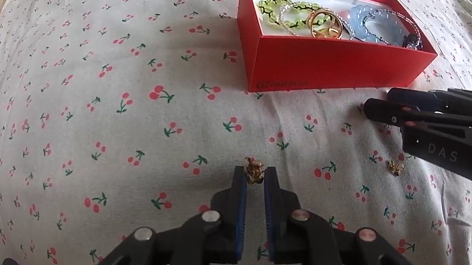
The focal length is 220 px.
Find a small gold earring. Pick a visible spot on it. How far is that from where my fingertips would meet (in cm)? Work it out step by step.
Where the fingertips would meet: pixel (253, 176), depth: about 13.1 cm
Small gold earring: pixel (254, 169), depth: about 12.7 cm
Ahead = object depth - fingertip depth = 12.7 - 13.1 = -0.4 cm
Right of the fingertips: about 0.1 cm
Down from the fingertips: about -0.5 cm
Distance = sqrt(ahead^2 + right^2 + down^2) = sqrt((-0.4)^2 + 0.1^2 + (-0.5)^2) = 0.6 cm
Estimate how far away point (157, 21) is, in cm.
18.8
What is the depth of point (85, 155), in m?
0.121
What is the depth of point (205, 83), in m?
0.158
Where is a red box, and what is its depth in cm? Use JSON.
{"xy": [334, 66], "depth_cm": 15.0}
